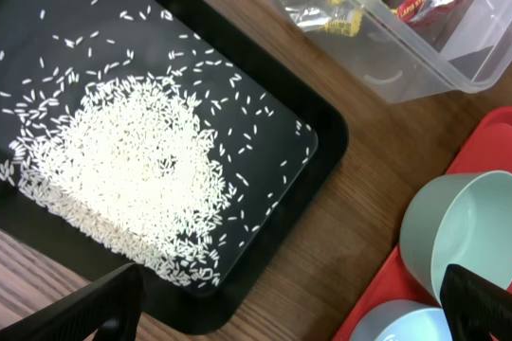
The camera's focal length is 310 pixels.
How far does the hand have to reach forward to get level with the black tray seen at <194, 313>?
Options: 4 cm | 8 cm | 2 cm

8 cm

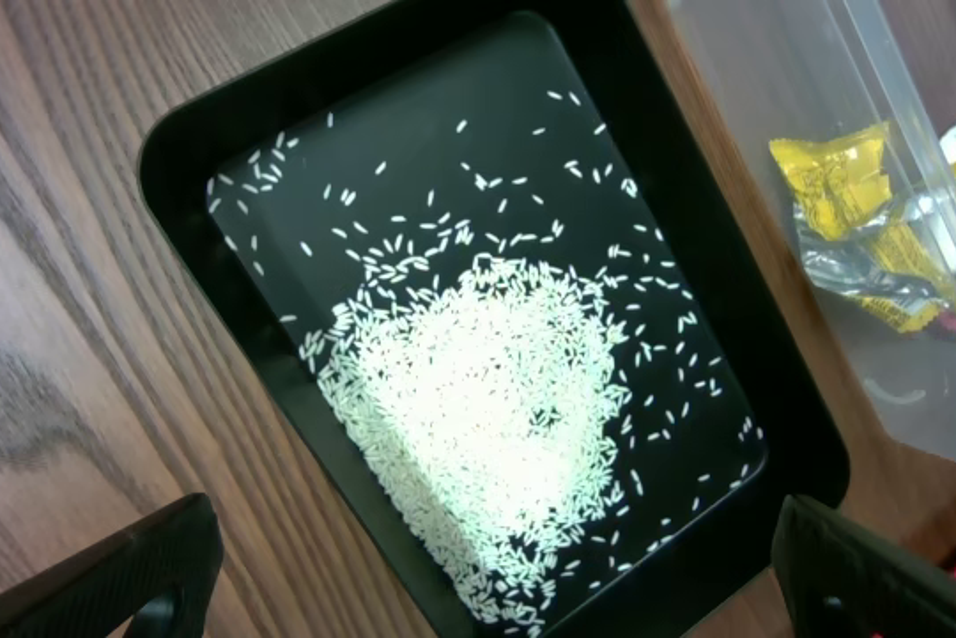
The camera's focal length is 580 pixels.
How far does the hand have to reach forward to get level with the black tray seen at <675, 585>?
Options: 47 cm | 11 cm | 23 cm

11 cm

